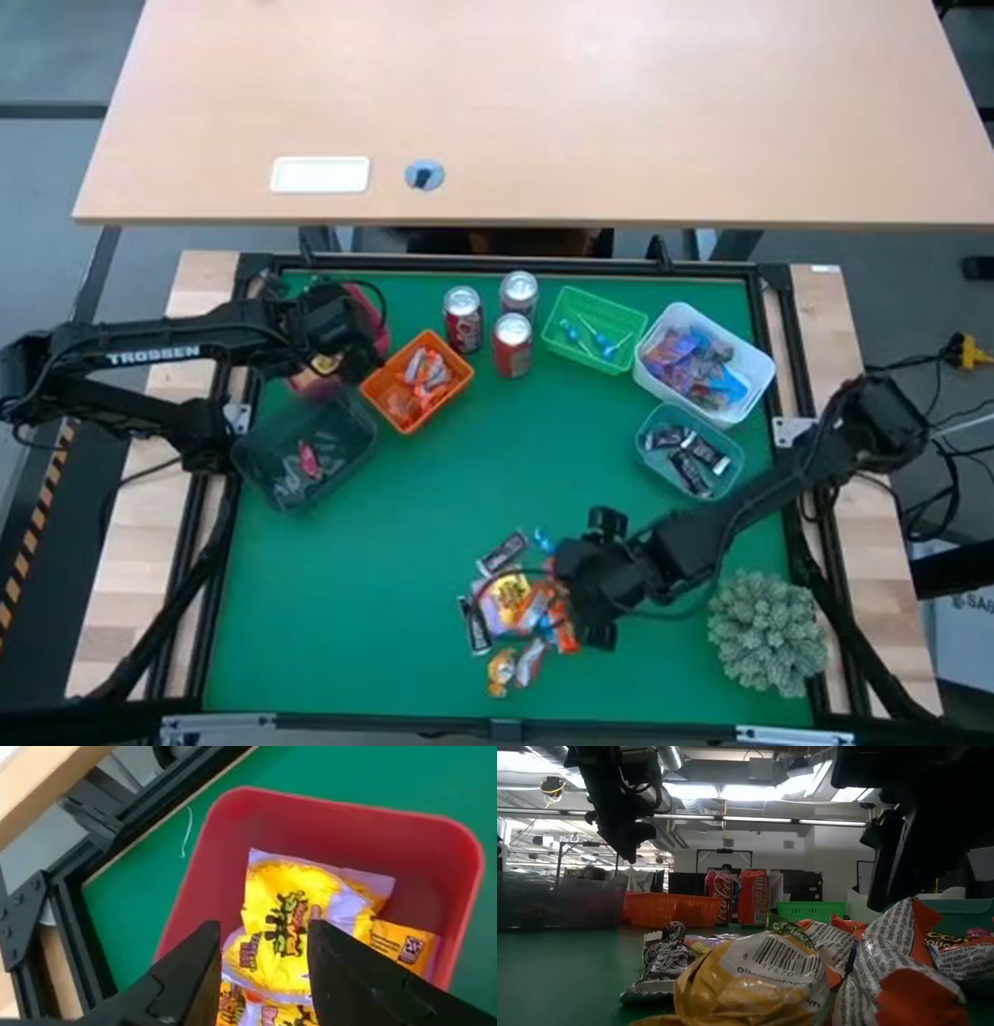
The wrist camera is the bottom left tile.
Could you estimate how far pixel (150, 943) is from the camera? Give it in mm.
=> 289
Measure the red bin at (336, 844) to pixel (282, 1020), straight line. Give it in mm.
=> 92
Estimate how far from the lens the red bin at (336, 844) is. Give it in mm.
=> 217
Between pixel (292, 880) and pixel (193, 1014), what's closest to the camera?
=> pixel (193, 1014)
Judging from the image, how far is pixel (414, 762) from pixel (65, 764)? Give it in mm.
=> 279
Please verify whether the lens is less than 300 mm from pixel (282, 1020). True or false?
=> True
